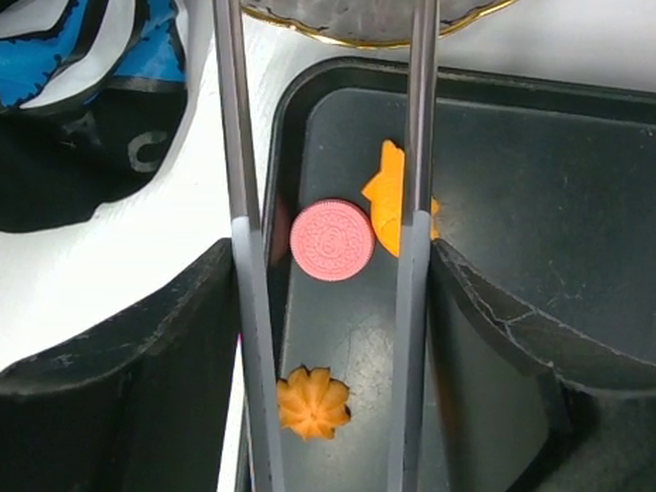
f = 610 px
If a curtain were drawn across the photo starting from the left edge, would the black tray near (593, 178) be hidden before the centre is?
no
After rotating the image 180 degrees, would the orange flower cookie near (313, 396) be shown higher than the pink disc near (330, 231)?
yes
